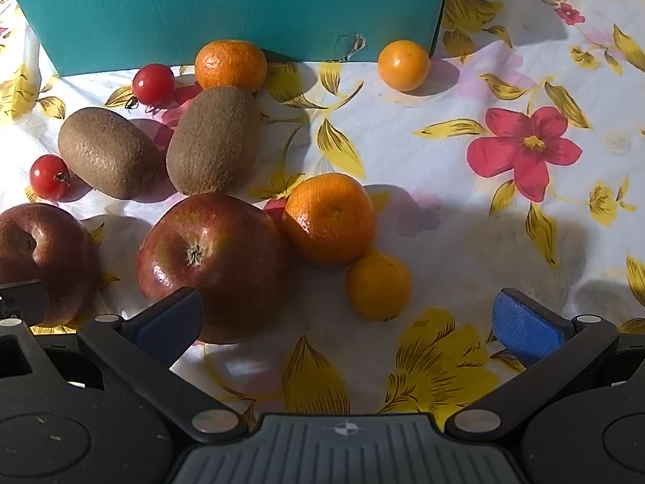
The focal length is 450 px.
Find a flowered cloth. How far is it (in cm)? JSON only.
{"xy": [603, 144], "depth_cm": 27.0}
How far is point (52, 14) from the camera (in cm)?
23.1
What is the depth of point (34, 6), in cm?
22.2
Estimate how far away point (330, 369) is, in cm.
19.6
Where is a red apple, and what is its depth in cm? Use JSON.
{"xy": [213, 244], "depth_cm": 17.0}
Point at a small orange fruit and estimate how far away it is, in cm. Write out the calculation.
Position in the image: (329, 222)
Edges: (304, 180), (356, 259)
Apparent span = √((356 - 304)² + (259 - 180)²) = 95 px
Physical span ≈ 4.4 cm
Depth = focal length · physical span / apparent span = 450 · 4.4 / 95 = 20.8 cm
